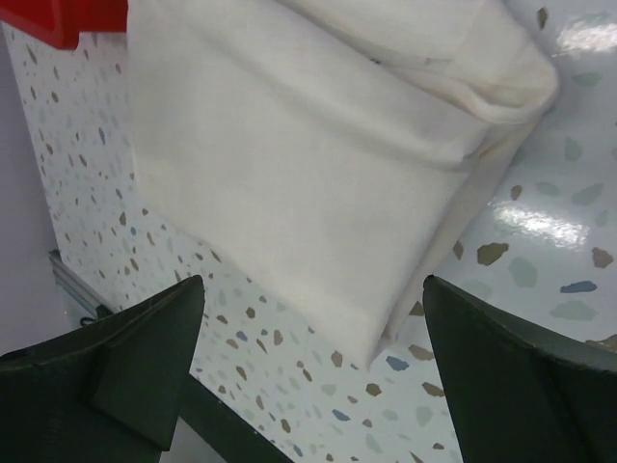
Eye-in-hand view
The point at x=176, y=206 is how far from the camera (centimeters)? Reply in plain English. The z-distance from the camera to the point at x=176, y=206 is 34.7cm.
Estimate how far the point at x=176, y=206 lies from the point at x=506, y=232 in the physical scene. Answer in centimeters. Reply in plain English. Measured in 3D, the distance from the point at x=506, y=232 to the point at x=176, y=206 is 27.2cm.
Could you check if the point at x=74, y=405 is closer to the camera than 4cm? Nope.
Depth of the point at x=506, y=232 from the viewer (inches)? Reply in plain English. From the viewpoint of this photo, the point at x=506, y=232 is 8.3in away.
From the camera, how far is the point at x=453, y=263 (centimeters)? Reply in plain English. Relative to the camera, the point at x=453, y=263 sits at a depth of 23.7cm.
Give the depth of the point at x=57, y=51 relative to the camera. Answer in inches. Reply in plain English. The z-distance from the camera to the point at x=57, y=51 is 18.3in.
